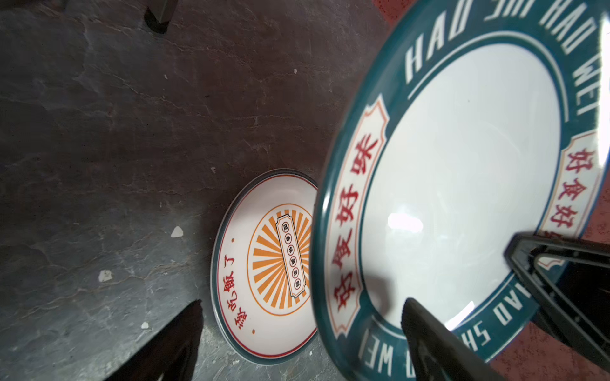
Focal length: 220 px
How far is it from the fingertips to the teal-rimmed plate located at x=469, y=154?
Right now, the teal-rimmed plate located at x=469, y=154 is 9.9 cm from the gripper tips.
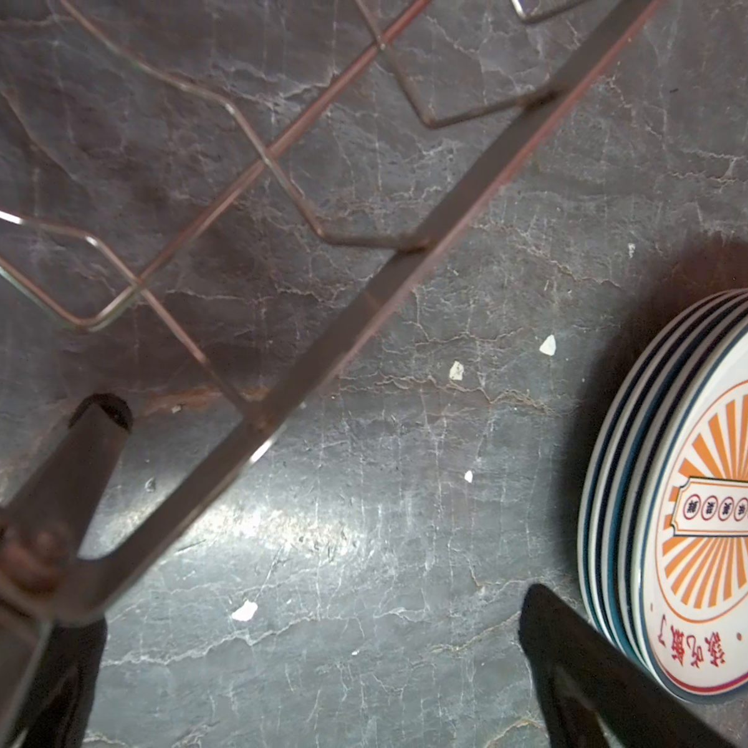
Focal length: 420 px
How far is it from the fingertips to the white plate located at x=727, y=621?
Right now, the white plate located at x=727, y=621 is 24.6 cm from the gripper tips.
